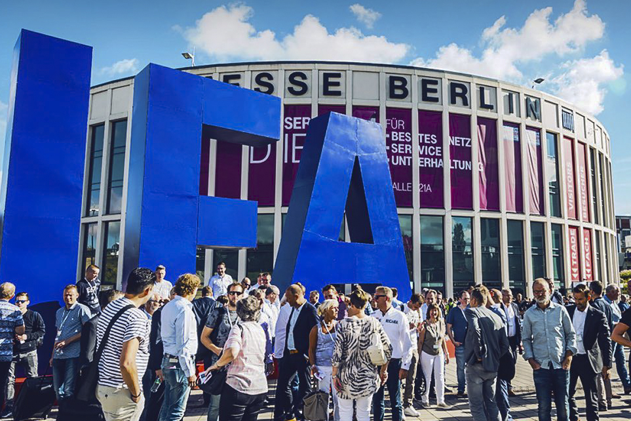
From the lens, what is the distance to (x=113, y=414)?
338 centimetres

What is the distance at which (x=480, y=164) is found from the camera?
83.5 ft

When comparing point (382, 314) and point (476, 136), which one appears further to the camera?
point (476, 136)

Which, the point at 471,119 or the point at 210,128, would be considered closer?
the point at 210,128

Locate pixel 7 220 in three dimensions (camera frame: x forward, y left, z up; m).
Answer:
(6.74, 4.54, -0.14)

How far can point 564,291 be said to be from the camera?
2556 centimetres

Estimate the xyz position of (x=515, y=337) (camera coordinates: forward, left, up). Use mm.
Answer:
(7328, -3245, -2059)

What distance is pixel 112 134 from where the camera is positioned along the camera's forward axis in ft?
83.4

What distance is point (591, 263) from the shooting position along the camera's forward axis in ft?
93.4

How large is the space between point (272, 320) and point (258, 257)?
54.7ft

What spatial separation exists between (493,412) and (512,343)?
3.02 meters

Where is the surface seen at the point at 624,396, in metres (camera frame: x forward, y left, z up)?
(7.27, -5.00, -3.00)

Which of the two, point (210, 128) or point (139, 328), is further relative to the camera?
point (210, 128)

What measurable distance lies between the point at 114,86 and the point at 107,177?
513 cm

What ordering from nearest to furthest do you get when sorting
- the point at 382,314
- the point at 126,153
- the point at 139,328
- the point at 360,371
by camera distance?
the point at 139,328 < the point at 360,371 < the point at 382,314 < the point at 126,153

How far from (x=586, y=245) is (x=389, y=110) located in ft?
51.0

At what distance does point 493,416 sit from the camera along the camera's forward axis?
458 cm

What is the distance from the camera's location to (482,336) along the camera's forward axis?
4.69 meters

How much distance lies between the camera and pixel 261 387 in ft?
12.9

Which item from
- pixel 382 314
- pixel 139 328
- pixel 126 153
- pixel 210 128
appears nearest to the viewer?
pixel 139 328

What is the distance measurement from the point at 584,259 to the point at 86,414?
30473 mm

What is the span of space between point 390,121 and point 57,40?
18961 millimetres

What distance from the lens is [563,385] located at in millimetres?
4746
